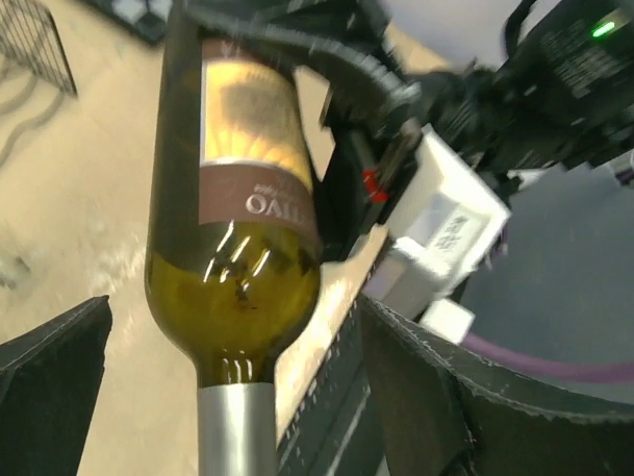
claw tip to the bottle at x=233, y=244 distance: 22 mm
